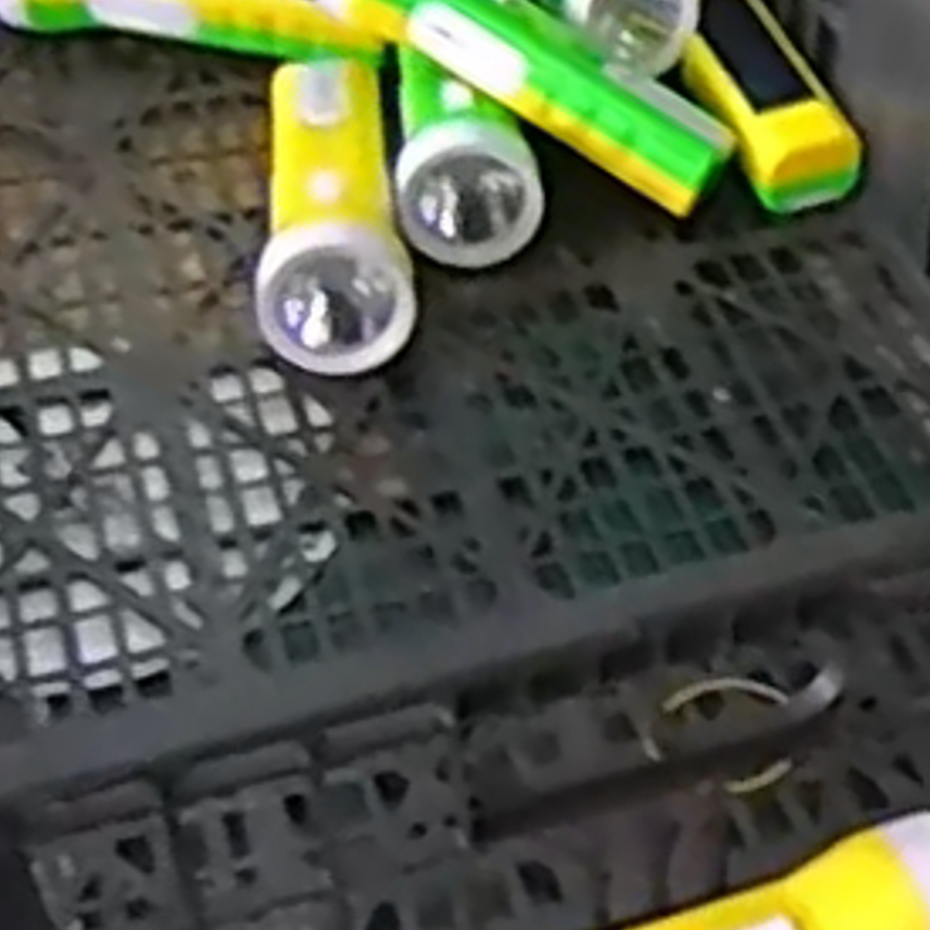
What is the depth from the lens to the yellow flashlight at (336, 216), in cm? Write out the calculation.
Edges: (336, 57), (336, 377)
Physical size across the line of sight ≈ 11.9 cm
Size in the image = 377 − 57 = 320 px
Focal length ≈ 1980 px
Distance = focal length × physical size ÷ size in the image = 1980 × 11.9 ÷ 320 = 73.6 cm
